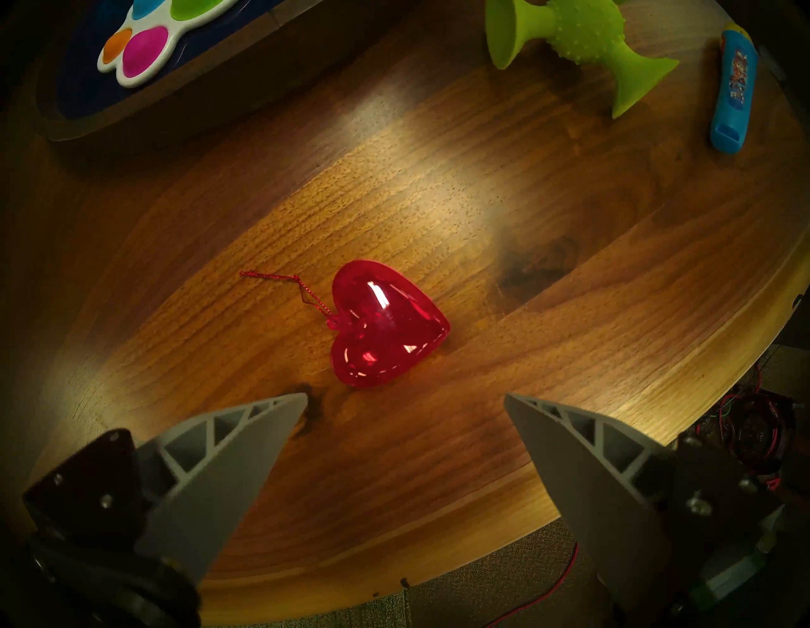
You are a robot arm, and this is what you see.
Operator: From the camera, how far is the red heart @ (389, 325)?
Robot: 16.1 cm.
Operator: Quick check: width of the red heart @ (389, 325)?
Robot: 6.1 cm.
